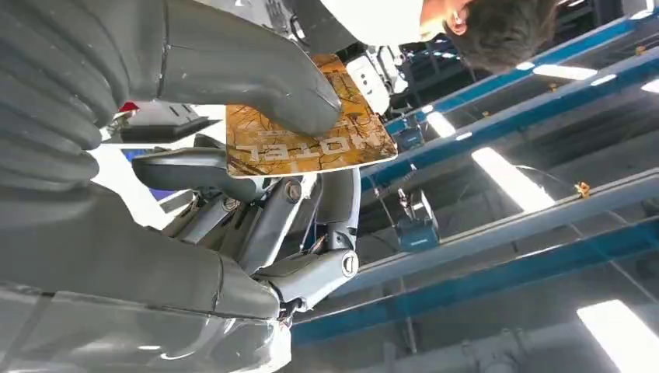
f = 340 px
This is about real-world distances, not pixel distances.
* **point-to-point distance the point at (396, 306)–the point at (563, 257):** 110 centimetres
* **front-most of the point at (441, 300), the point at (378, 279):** the point at (441, 300)
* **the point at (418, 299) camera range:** 235 centimetres
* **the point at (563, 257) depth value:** 205 centimetres
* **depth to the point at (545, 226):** 225 centimetres
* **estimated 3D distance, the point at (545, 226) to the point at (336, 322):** 161 centimetres
